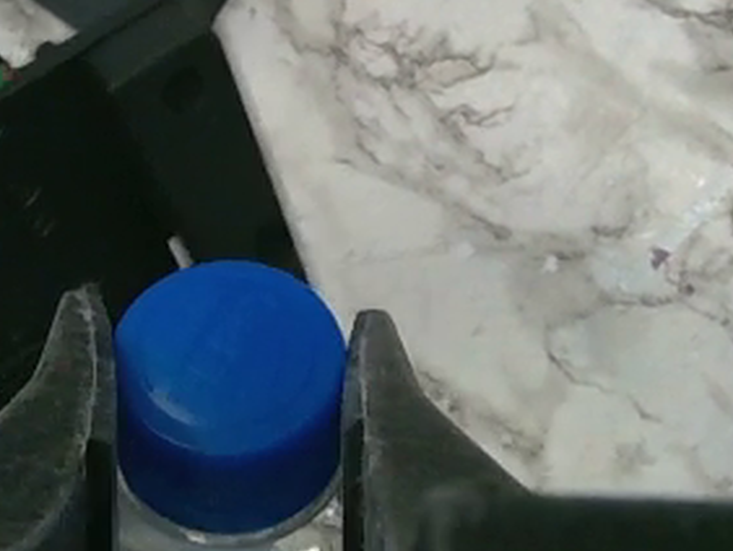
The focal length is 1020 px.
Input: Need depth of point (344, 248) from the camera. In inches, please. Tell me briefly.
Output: Somewhere near 19.6 inches.
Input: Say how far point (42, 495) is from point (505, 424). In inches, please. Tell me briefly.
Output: roughly 15.1 inches
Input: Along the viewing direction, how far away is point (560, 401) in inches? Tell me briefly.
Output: 17.4 inches, roughly.
